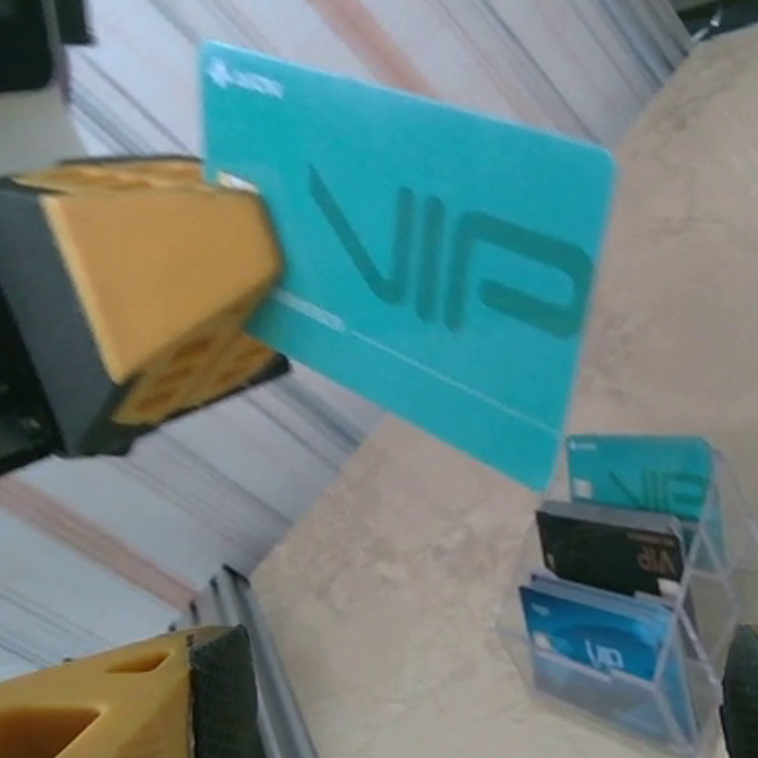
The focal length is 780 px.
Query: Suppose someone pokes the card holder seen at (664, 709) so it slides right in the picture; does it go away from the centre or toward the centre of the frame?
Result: away from the centre
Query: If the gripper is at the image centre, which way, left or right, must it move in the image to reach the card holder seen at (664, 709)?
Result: right
